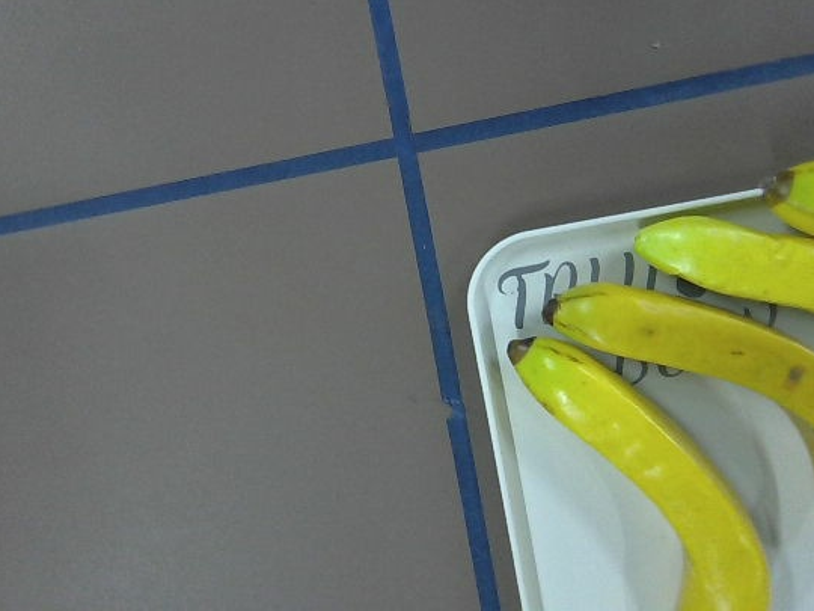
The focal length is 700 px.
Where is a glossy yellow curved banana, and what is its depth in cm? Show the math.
Pixel: (736, 260)
Endpoints: (732, 294), (748, 228)
Apparent size = √((748 − 732)² + (294 − 228)²) = 68 px
Actual size ≈ 3.0 cm
Depth = focal length × actual size / apparent size = 700 × 3.0 / 68 = 30.9 cm
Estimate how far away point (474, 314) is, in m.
0.34
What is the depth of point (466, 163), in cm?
34.9
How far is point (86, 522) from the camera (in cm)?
37.3
